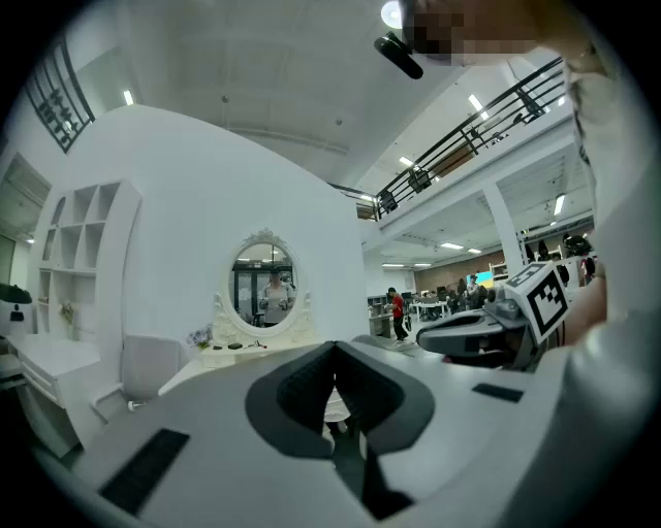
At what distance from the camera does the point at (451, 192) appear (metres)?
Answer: 1.961 m
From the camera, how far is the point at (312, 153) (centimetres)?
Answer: 397.9 cm
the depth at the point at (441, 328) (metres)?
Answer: 0.172 m
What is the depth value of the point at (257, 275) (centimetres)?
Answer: 97.8 cm
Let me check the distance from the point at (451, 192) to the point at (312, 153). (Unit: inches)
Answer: 150.8 in
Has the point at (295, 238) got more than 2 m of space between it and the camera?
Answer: no
